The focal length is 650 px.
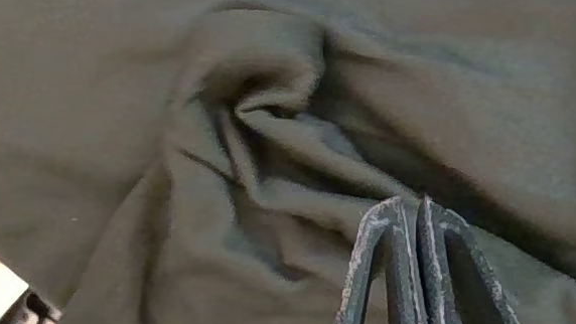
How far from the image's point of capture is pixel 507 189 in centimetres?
18.8

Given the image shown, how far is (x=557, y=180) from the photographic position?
0.185 m

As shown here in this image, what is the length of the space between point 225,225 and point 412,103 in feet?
0.223

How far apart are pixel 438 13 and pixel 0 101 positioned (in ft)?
0.432

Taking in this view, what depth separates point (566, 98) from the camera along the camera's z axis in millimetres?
183

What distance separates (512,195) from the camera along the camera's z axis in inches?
7.42

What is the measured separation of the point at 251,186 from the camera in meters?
0.198

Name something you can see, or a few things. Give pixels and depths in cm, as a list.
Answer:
- garment [277, 125]: 19.3 cm

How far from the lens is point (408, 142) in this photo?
0.198 meters

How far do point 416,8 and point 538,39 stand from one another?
37 mm

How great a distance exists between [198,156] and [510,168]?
0.302 feet

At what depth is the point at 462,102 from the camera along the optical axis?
188mm

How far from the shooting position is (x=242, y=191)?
0.667 feet

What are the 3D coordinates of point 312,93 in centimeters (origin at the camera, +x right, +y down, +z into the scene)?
(0.8, -2.1, 20.3)

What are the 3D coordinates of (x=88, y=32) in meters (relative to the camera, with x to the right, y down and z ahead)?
(-0.055, -0.036, 0.192)
